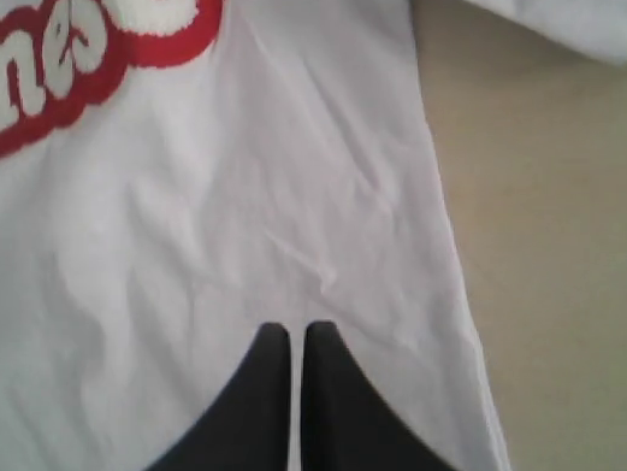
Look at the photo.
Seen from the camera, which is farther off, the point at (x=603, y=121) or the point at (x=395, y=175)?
the point at (x=395, y=175)

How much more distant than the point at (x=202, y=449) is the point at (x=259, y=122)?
6.1 in

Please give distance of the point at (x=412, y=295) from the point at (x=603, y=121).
3.1 in

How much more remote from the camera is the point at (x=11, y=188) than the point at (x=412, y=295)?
3.7 in

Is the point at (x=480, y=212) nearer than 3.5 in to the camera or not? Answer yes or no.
no

